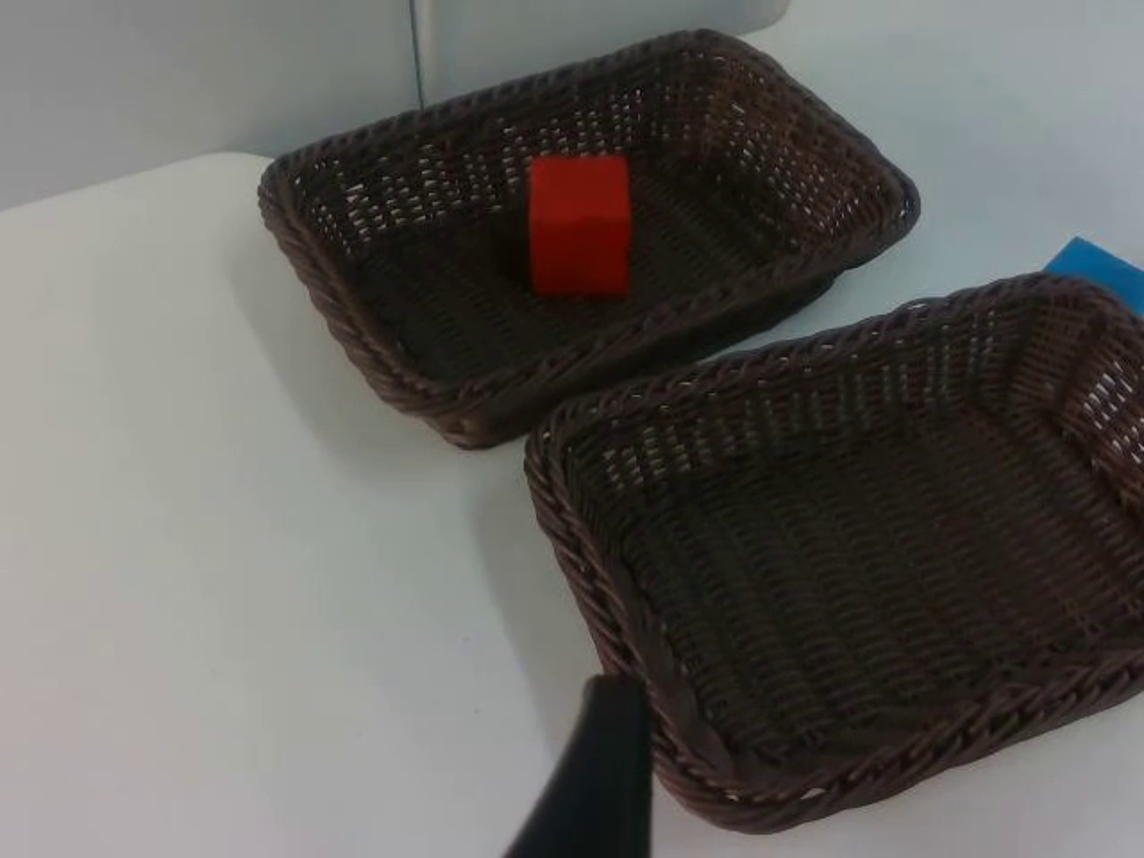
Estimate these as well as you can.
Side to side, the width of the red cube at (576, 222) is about 4.9 cm.
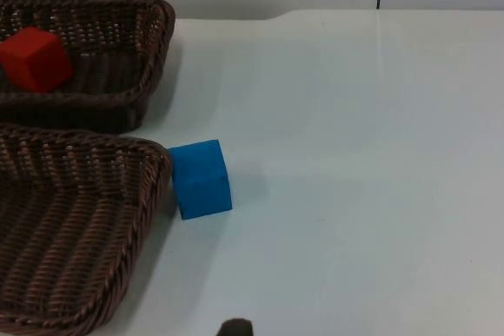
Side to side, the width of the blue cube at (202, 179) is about 4.9 cm.
